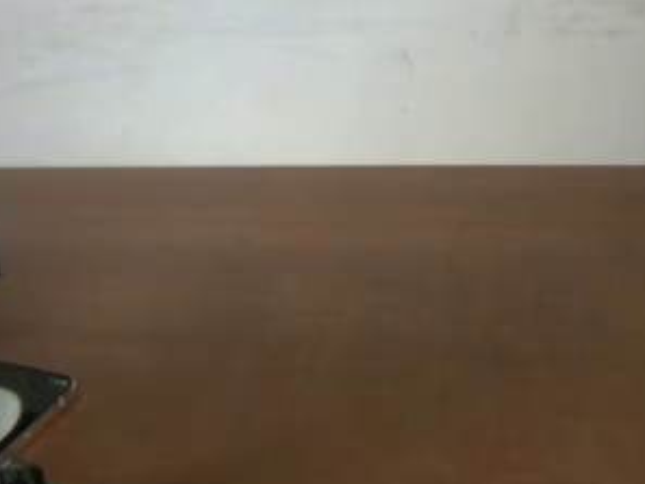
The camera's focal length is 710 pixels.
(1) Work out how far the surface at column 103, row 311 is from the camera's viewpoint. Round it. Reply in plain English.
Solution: The surface at column 103, row 311 sits 47 cm from the camera.
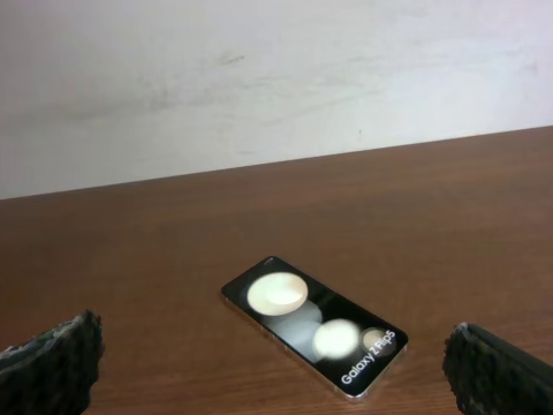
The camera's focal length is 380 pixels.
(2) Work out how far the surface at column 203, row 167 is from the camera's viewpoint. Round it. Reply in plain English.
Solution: The surface at column 203, row 167 sits 64 cm from the camera.
